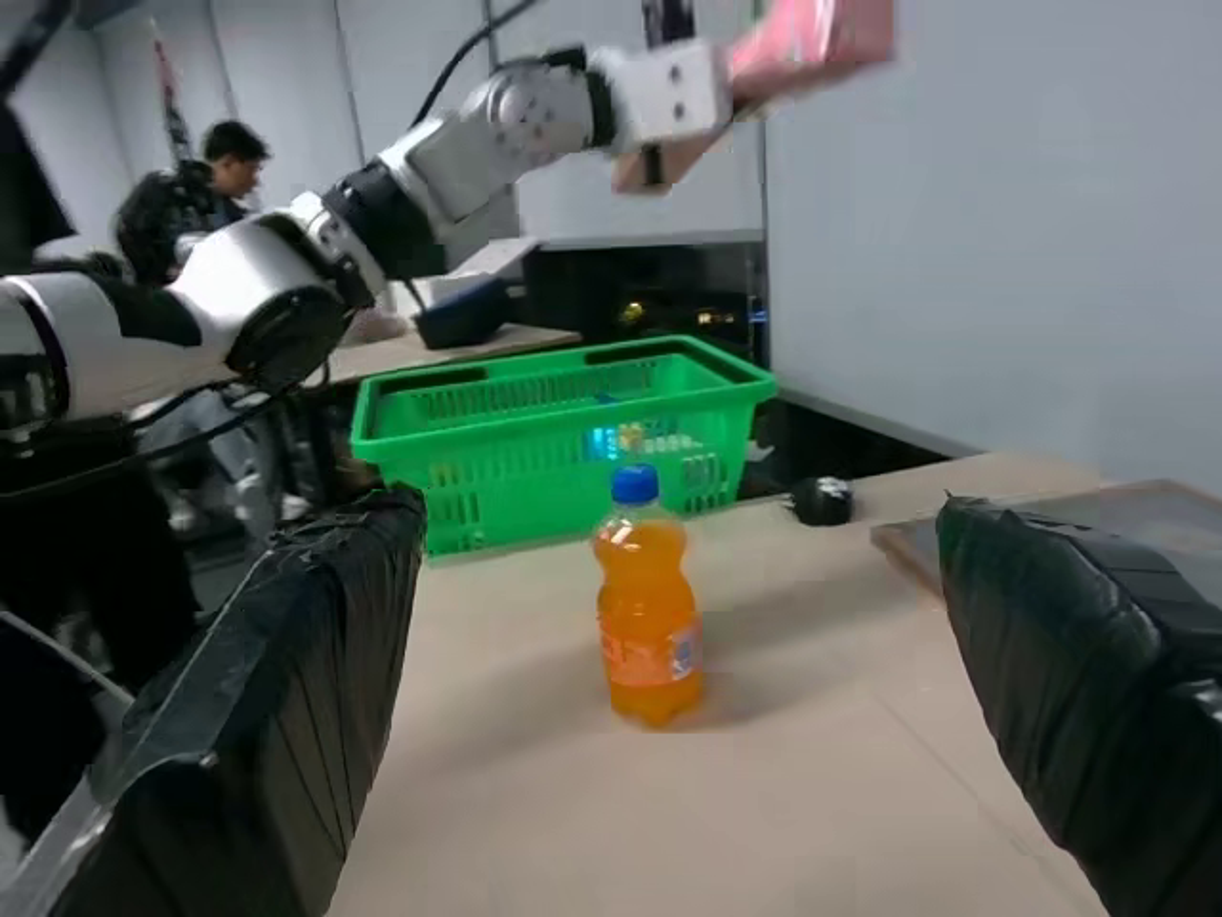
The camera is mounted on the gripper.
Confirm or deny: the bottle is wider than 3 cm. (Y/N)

Y

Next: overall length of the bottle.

Roughly 14.9 cm

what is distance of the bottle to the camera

Roughly 41.5 cm

